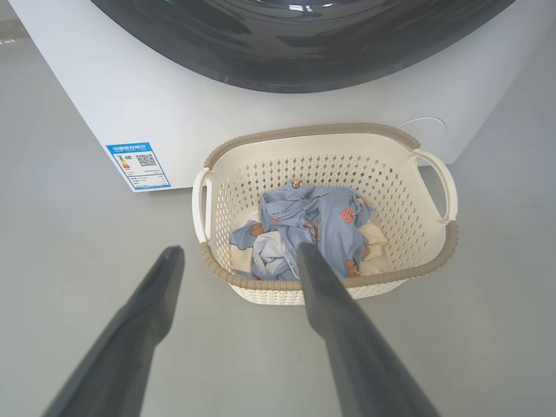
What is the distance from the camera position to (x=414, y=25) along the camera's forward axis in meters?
0.262

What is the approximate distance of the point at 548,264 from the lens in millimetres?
433

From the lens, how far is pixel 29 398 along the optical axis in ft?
1.045

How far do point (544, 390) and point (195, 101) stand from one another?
0.529m

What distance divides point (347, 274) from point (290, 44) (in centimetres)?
25.9

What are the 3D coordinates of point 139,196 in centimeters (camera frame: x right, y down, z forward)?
(-24.6, -2.1, 48.6)

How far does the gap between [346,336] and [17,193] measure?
658 millimetres

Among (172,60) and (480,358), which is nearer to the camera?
(172,60)

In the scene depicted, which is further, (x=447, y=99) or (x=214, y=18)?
(x=447, y=99)

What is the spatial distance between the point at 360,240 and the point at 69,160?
560 millimetres

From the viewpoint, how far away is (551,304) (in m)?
0.401

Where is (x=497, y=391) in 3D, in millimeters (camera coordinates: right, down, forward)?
(249, 209, 343)

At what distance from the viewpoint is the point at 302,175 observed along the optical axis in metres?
0.447

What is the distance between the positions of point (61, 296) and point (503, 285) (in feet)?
2.053

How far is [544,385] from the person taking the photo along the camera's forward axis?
347 mm

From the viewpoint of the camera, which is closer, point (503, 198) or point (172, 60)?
point (172, 60)

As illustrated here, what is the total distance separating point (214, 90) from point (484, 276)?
1.438ft

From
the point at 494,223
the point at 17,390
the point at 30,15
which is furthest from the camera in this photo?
the point at 494,223

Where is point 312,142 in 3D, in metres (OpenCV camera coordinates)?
(0.047, -0.091, 0.403)

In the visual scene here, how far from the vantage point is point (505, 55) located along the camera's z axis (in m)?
0.344

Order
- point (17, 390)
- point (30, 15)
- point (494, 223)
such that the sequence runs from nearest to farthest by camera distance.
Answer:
1. point (30, 15)
2. point (17, 390)
3. point (494, 223)

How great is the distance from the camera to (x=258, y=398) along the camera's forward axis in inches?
13.14

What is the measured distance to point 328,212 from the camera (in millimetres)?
365
